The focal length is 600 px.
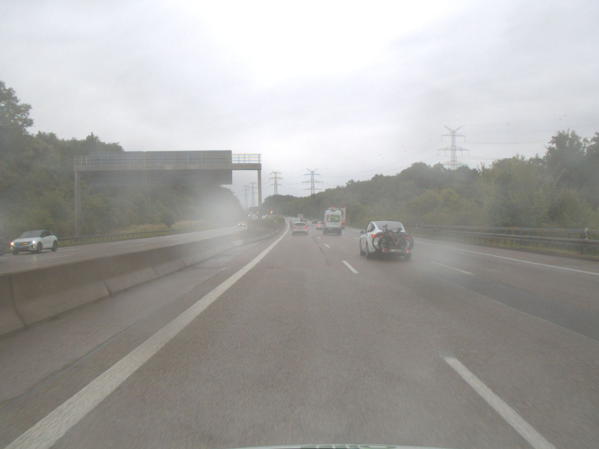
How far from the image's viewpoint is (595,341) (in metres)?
7.89

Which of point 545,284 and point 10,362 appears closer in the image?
point 10,362

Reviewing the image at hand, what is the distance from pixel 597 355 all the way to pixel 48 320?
25.5 feet

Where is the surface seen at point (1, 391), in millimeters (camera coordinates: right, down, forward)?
(-2712, 1452, 5594)

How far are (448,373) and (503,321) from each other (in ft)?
11.4

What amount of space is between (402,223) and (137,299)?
43.2 ft

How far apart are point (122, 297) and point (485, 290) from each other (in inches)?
319

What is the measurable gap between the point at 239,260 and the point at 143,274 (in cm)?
972

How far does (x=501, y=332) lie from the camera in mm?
8540

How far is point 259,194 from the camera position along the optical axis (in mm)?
64251

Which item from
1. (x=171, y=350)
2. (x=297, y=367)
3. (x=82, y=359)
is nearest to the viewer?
(x=297, y=367)

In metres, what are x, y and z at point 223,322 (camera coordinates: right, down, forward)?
(-1.18, 1.45, 9.43)

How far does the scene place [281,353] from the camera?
728 centimetres

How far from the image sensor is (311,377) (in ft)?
19.9

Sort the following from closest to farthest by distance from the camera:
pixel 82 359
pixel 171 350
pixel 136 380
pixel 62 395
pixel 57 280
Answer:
pixel 62 395 < pixel 136 380 < pixel 82 359 < pixel 171 350 < pixel 57 280

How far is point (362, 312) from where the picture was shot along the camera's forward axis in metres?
10.5

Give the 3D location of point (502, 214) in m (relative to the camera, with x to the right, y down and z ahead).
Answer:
(17.85, -0.79, 52.77)

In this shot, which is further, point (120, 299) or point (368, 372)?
point (120, 299)

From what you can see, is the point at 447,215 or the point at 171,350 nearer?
the point at 171,350

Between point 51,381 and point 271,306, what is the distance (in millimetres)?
5731

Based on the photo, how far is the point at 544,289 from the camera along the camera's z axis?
14.1m

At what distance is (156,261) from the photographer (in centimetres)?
1712

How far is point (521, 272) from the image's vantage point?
1864 cm
